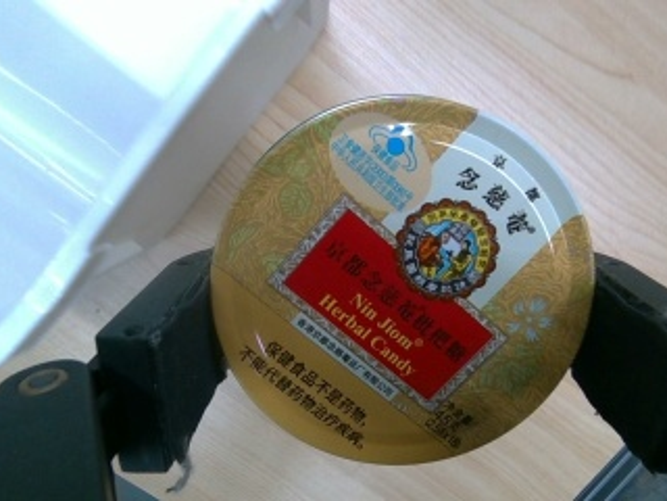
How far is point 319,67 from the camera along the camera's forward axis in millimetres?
224

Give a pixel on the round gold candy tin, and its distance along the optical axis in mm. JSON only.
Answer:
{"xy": [401, 276], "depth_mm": 78}

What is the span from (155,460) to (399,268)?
4.9 centimetres

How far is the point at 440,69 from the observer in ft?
0.74

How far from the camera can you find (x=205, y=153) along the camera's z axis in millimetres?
199

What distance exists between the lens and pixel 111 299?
247 millimetres

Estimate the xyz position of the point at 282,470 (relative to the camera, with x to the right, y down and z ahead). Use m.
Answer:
(-0.030, 0.129, 0.267)

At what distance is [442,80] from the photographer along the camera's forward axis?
0.23 metres

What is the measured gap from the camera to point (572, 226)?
7.7cm

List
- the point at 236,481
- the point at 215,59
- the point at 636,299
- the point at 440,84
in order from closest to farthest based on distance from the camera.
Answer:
1. the point at 636,299
2. the point at 215,59
3. the point at 440,84
4. the point at 236,481

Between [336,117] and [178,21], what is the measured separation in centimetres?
18.6

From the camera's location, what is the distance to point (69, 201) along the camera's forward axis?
236 millimetres

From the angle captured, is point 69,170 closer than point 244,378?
No

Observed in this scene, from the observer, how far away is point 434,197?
76 millimetres

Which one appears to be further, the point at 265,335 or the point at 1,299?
the point at 1,299

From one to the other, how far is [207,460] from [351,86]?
222 millimetres

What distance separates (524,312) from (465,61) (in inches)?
7.15

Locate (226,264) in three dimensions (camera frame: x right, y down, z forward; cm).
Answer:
(-1.9, 0.2, 8.0)
